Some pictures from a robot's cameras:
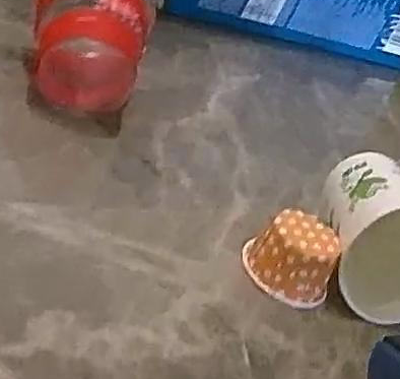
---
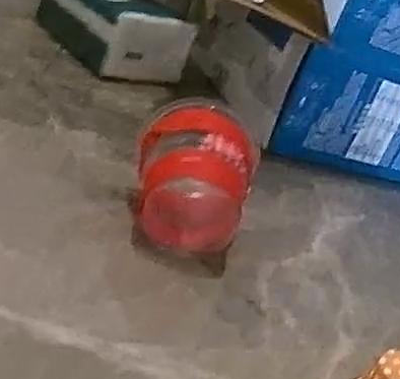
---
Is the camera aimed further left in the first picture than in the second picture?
no
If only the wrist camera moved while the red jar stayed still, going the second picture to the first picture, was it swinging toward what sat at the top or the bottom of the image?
the bottom
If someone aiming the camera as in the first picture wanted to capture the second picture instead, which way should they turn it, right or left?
left
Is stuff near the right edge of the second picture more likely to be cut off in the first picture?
no
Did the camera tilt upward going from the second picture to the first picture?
no
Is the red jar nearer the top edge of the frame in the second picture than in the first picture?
no
